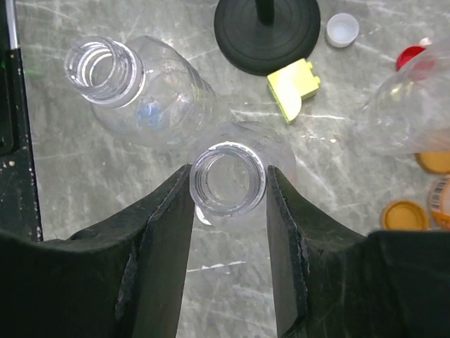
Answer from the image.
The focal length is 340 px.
Query: distance camera the bottle @ 445,103
Result: The camera is 168 mm from the bottle @ 445,103.
Query: What's the z-distance of the white cap @ 342,26 from the camera?
Result: That's 331 mm.
Query: Please check if the white cap @ 342,26's width goes beyond 20 mm.
Result: Yes
